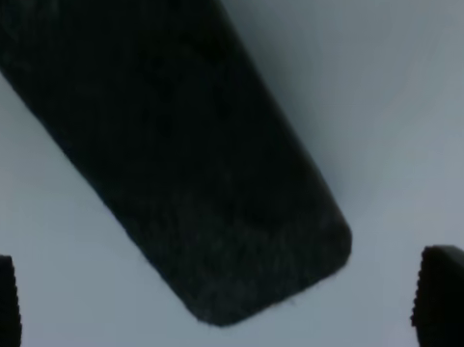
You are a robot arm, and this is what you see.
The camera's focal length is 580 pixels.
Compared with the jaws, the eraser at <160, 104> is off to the left.
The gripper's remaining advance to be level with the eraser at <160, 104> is 2.7 centimetres.
